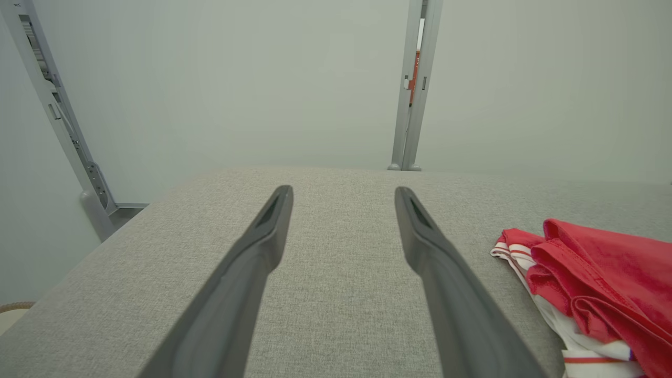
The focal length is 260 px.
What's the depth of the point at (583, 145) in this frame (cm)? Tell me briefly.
It's 77.0 centimeters away.
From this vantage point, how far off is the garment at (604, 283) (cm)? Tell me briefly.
Close to 19.1 centimeters.
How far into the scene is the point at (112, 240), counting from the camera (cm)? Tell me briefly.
The point at (112, 240) sits about 32.8 centimeters away.
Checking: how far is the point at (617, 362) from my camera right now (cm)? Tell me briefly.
Approximately 16.5 centimeters.
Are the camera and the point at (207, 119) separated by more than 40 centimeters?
Yes.
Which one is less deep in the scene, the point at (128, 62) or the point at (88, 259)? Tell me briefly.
The point at (88, 259), by the look of it.
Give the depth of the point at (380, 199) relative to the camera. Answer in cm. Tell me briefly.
Somewhere near 37.6 centimeters.
